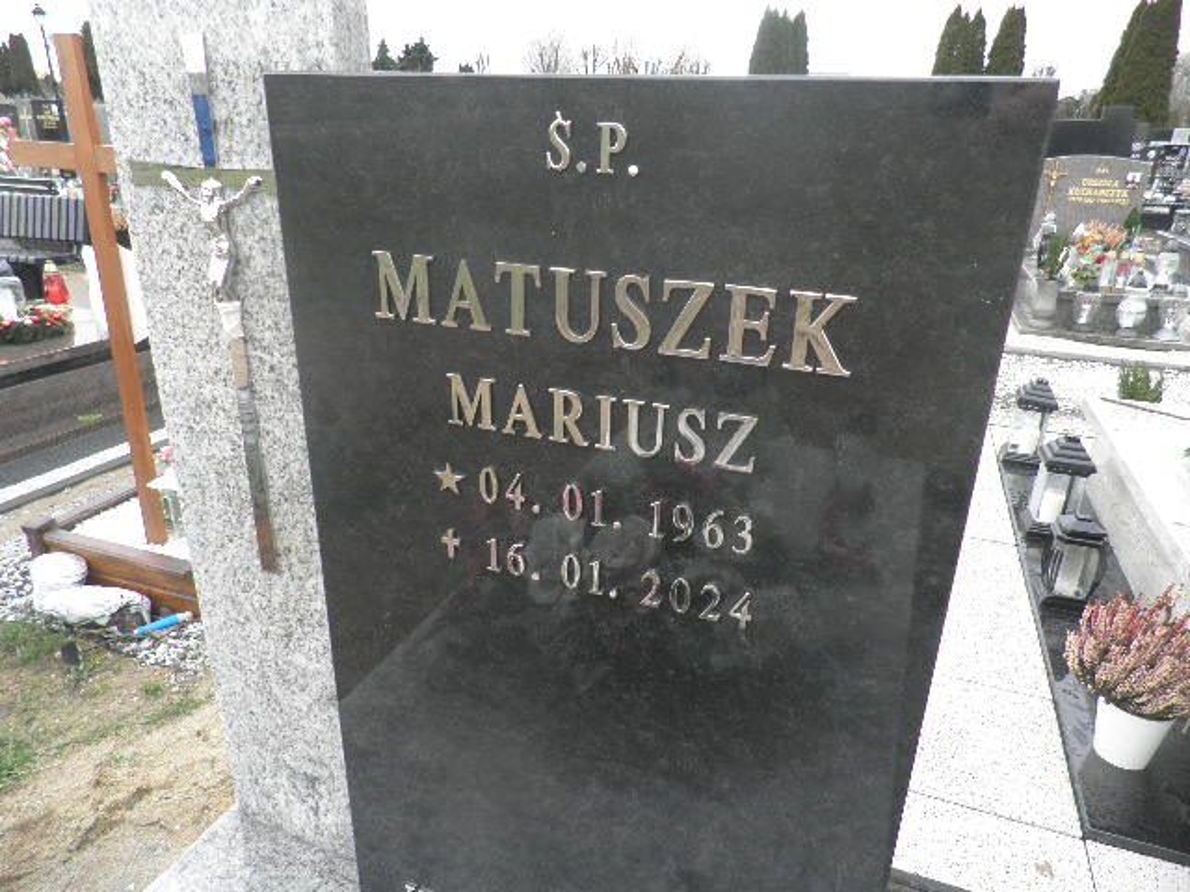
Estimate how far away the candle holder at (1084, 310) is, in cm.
505.5
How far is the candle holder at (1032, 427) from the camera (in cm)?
319.7
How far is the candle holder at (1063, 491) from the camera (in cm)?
260.9
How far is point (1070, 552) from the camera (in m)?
2.212
